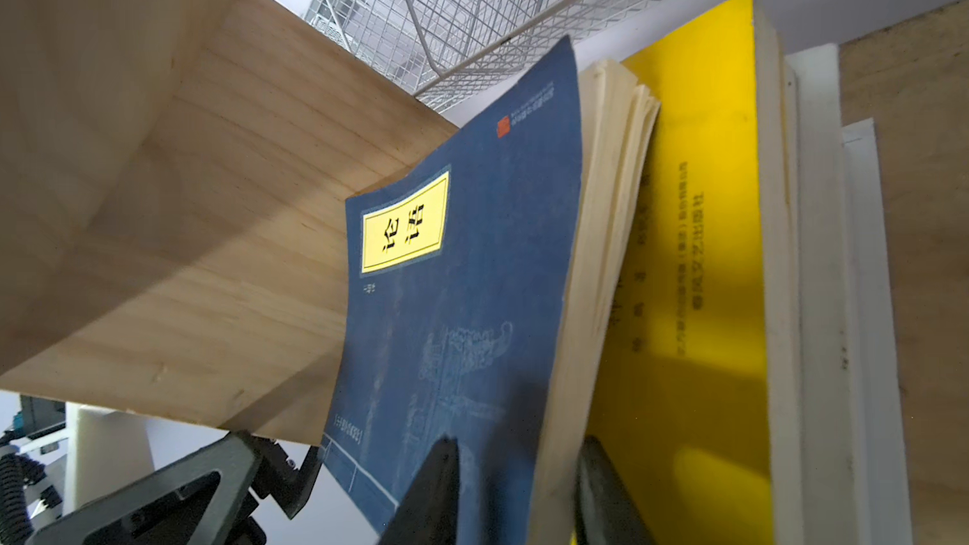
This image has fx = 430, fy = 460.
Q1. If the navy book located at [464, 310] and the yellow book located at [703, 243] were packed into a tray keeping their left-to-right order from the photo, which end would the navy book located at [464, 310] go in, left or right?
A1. Left

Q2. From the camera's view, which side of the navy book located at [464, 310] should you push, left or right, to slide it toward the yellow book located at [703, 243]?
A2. Left

